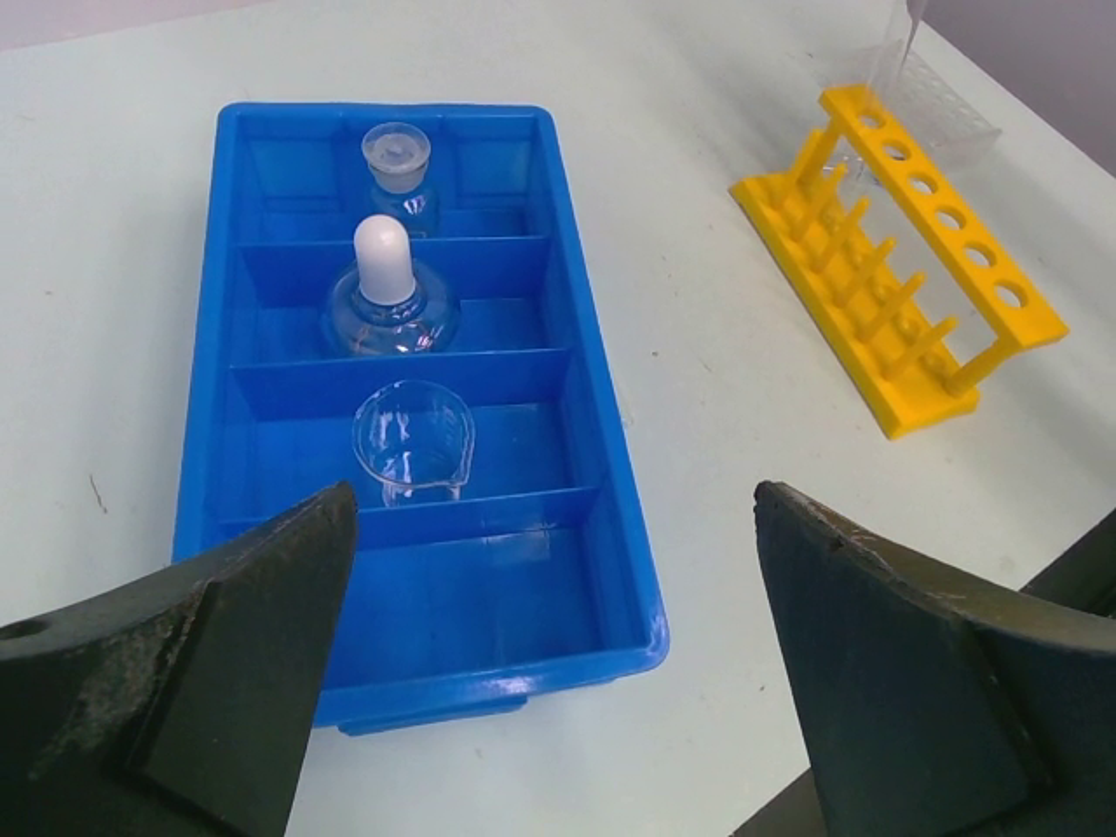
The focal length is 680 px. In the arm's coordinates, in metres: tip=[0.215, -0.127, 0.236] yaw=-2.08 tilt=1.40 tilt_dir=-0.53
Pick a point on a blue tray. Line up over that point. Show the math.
Blue tray: pixel (497, 597)
Going straight down, the gripper lands at: (502, 680)
Offset right in the picture ~ -0.005 m
Offset up in the picture ~ 0.041 m
Picture right, in the arm's axes = (cos(yaw), sin(yaw)) = (cos(-2.08), sin(-2.08)) = (-0.487, -0.873)
Picture up, in the arm's axes = (-sin(yaw), cos(yaw)) = (0.873, -0.487)
Move = offset right * picture right + offset up * picture up = -0.005 * (-0.487, -0.873) + 0.041 * (0.873, -0.487) = (0.038, -0.016) m
New position = tip + move = (0.215, -0.127) + (0.038, -0.016) = (0.253, -0.143) m
Length of the move = sqrt(0.038**2 + (-0.016)**2) = 0.041 m
Already lined up (within 0.02 m)? 0.041 >= 0.02, so no
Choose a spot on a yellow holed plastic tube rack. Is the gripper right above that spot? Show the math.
Yellow holed plastic tube rack: pixel (900, 365)
Going straight down, the gripper lands at: (502, 680)
Offset right in the picture ~ 0.255 m
Offset up in the picture ~ 0.201 m
Picture right, in the arm's axes = (cos(yaw), sin(yaw)) = (cos(-2.08), sin(-2.08)) = (-0.487, -0.873)
Picture up, in the arm's axes = (-sin(yaw), cos(yaw)) = (0.873, -0.487)
Move = offset right * picture right + offset up * picture up = 0.255 * (-0.487, -0.873) + 0.201 * (0.873, -0.487) = (0.051, -0.321) m
New position = tip + move = (0.215, -0.127) + (0.051, -0.321) = (0.266, -0.448) m
Length of the move = sqrt(0.051**2 + (-0.321)**2) = 0.325 m
Lined up (within 0.02 m)? 0.325 >= 0.02, so no
